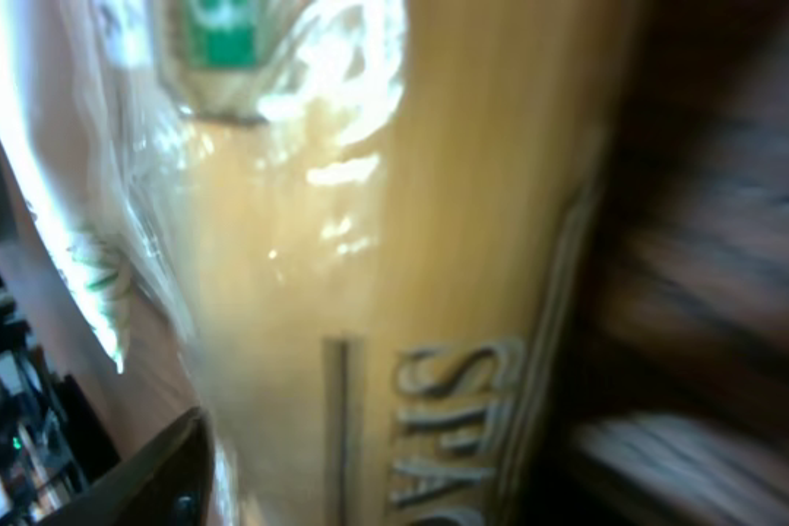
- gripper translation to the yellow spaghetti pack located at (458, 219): right: 0.016 m, up: 0.051 m, back: 0.015 m
